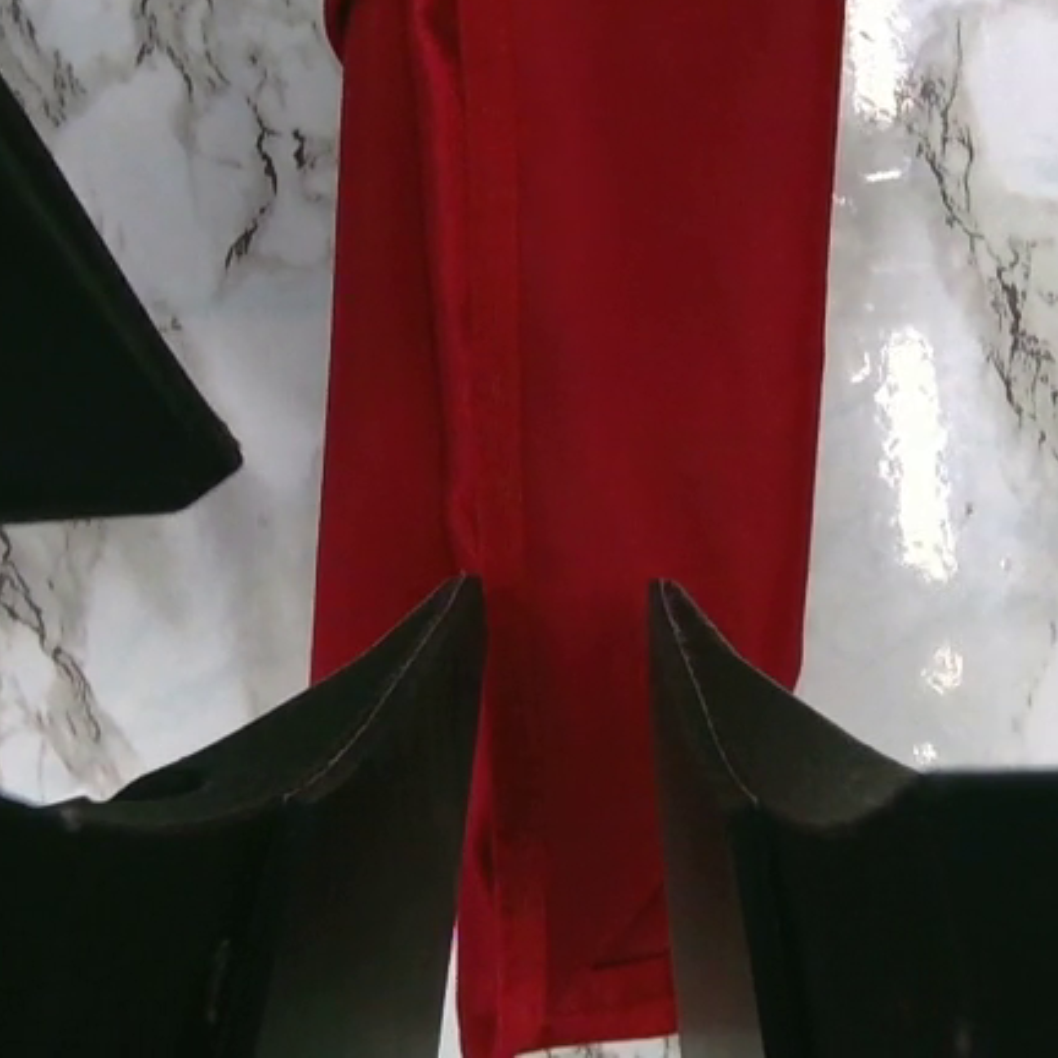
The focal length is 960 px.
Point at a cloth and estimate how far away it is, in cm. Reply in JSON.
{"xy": [593, 67], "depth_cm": 16.0}
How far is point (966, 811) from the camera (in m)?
0.03
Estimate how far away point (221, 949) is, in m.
0.06
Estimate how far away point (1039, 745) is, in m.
0.19
